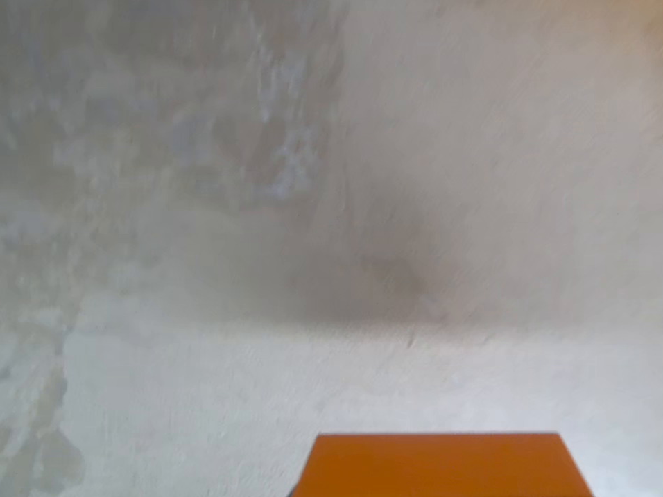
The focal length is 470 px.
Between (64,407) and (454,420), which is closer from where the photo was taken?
(454,420)

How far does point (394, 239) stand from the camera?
144 millimetres

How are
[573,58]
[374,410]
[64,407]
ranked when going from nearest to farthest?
[573,58] → [374,410] → [64,407]

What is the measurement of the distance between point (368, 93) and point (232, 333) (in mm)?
82

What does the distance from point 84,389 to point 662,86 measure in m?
0.201

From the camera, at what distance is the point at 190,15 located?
154 millimetres

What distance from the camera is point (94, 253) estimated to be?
16.6 centimetres

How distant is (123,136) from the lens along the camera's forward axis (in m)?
0.161

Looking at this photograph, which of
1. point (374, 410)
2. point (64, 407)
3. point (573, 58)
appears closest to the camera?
point (573, 58)

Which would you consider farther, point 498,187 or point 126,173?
point 126,173

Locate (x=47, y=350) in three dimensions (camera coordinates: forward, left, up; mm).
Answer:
(172, 86, -30)

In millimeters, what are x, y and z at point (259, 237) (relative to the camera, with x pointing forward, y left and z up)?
(154, 21, 4)

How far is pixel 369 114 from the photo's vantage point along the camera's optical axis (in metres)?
0.143

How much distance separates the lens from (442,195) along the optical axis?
140 mm

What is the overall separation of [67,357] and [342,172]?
0.103 metres

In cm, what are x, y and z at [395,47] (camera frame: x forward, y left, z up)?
(14.0, -2.0, 5.8)

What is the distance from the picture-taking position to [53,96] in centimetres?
16.5

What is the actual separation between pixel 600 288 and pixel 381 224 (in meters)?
0.071

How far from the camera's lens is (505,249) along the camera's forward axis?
0.136 meters

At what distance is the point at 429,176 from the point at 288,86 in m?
0.050

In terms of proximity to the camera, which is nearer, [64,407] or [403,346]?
[403,346]

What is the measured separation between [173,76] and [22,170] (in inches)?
2.16

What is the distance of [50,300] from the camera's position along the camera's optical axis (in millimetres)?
170
